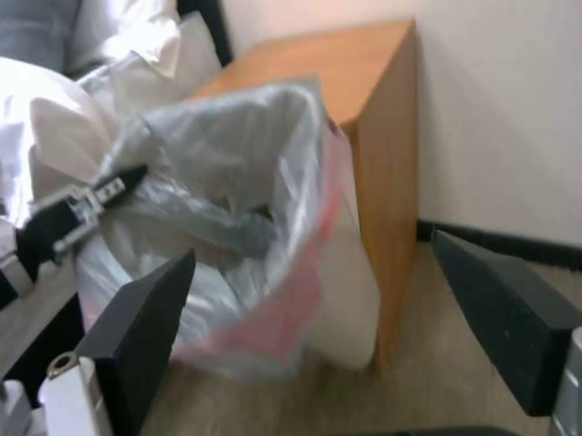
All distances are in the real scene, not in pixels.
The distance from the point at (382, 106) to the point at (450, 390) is 42.4cm.
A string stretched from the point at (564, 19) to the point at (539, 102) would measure 10.3cm.
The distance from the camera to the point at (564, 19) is 46.4cm.
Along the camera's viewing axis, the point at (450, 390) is 55.9cm out.
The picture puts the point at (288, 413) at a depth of 61.9cm.
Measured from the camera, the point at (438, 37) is 56.2cm away.
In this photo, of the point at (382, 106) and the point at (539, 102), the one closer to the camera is the point at (382, 106).
